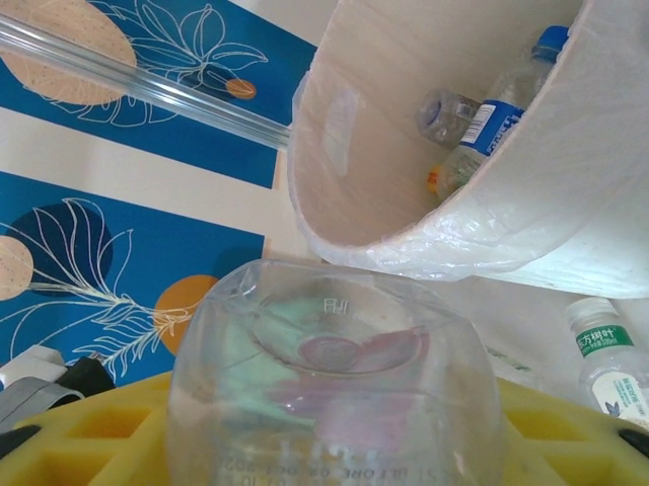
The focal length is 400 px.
Measured in 3D, the distance from the point at (x=629, y=17) to the point at (x=347, y=113) is 10.1 inches.
Out of the point at (x=571, y=275) and the point at (x=433, y=35), closest to the camera is the point at (x=571, y=275).
The camera sees the point at (x=397, y=267) at a depth of 8.5 inches.
The Euclidean distance from the point at (x=397, y=267) to the point at (x=571, y=275) measures 5.7 inches.
The difference in camera distance, the point at (x=241, y=46) minus the point at (x=347, y=113), is 11.7 inches.
The distance from the camera to the point at (x=562, y=18) is 13.2 inches.
The camera is separated from the point at (x=629, y=17) by 5.2 inches.
The direct distance between the point at (x=241, y=46) and the point at (x=562, y=18) works out to 19.5 inches.
